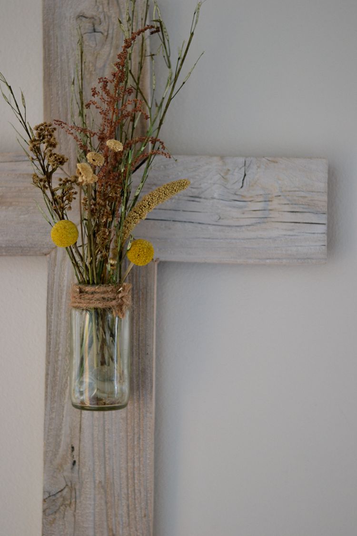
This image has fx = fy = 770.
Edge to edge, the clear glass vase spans 5.0 cm.
